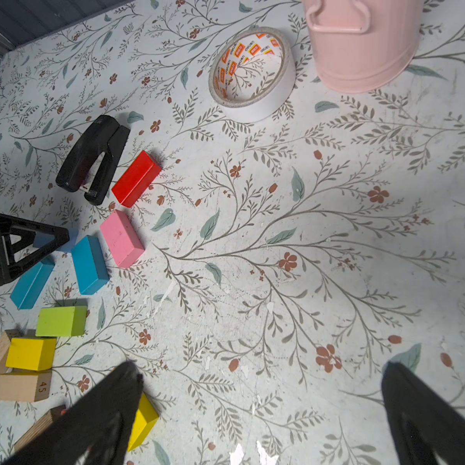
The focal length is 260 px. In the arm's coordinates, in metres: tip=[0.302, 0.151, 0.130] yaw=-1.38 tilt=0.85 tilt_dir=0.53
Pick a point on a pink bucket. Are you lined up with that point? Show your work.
Pink bucket: at (364, 33)
Where the gripper would land if it went straight down: (319, 348)
Error right in the picture: about 0.055 m
Error up in the picture: about 0.202 m
Picture right, in the arm's axes = (cos(yaw), sin(yaw)) = (cos(-1.38), sin(-1.38)) = (0.190, -0.982)
Picture up, in the arm's axes = (-sin(yaw), cos(yaw)) = (0.982, 0.190)
Move = error right * picture right + error up * picture up = 0.055 * (0.190, -0.982) + 0.202 * (0.982, 0.190) = (0.209, -0.016) m
Target = tip + move = (0.302, 0.151) + (0.209, -0.016) = (0.511, 0.135) m
Length of the move = sqrt(0.209^2 + (-0.016)^2) = 0.210 m
Lined up (within 0.02 m)? 0.210 >= 0.02, so no
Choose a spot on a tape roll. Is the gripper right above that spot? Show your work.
Tape roll: at (252, 70)
Where the gripper would land if it went straight down: (319, 348)
Error right in the picture: about -0.057 m
Error up in the picture: about 0.272 m
Picture right, in the arm's axes = (cos(yaw), sin(yaw)) = (cos(-1.38), sin(-1.38)) = (0.190, -0.982)
Picture up, in the arm's axes = (-sin(yaw), cos(yaw)) = (0.982, 0.190)
Move = error right * picture right + error up * picture up = -0.057 * (0.190, -0.982) + 0.272 * (0.982, 0.190) = (0.256, 0.108) m
Target = tip + move = (0.302, 0.151) + (0.256, 0.108) = (0.558, 0.259) m
Length of the move = sqrt(0.256^2 + 0.108^2) = 0.278 m
Lined up (within 0.02 m)? 0.278 >= 0.02, so no
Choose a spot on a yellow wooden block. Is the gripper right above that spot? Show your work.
Yellow wooden block: at (30, 351)
Where the gripper would land if it went straight down: (319, 348)
Error right in the picture: about -0.324 m
Error up in the picture: about -0.014 m
Picture right, in the arm's axes = (cos(yaw), sin(yaw)) = (cos(-1.38), sin(-1.38)) = (0.190, -0.982)
Picture up, in the arm's axes = (-sin(yaw), cos(yaw)) = (0.982, 0.190)
Move = error right * picture right + error up * picture up = -0.324 * (0.190, -0.982) + (-0.014) * (0.982, 0.190) = (-0.075, 0.316) m
Target = tip + move = (0.302, 0.151) + (-0.075, 0.316) = (0.227, 0.467) m
Length of the move = sqrt((-0.075)^2 + 0.316^2) = 0.325 m
Lined up (within 0.02 m)? 0.325 >= 0.02, so no
